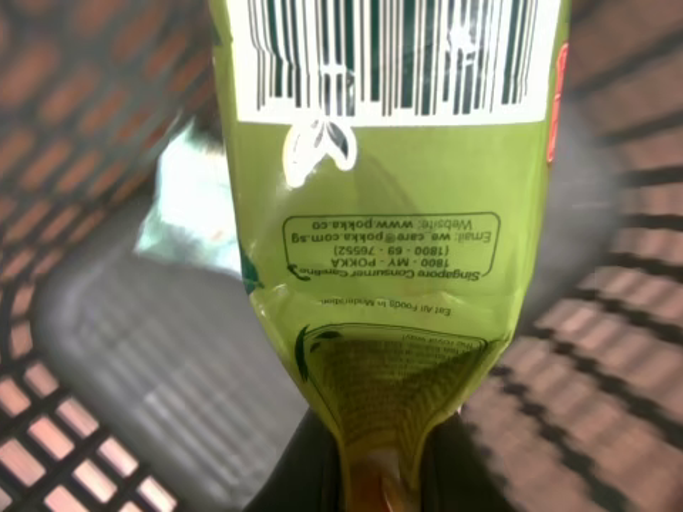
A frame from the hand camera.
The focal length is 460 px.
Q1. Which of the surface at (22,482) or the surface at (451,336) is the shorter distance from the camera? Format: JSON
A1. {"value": "surface at (451,336)"}

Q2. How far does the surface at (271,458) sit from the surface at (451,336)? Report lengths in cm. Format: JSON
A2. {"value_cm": 27.4}

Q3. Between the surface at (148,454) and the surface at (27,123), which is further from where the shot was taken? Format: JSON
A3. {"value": "surface at (148,454)"}

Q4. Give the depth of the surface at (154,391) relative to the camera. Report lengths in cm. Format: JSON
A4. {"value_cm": 31.8}

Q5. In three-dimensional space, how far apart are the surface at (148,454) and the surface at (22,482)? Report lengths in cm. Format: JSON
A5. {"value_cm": 8.0}

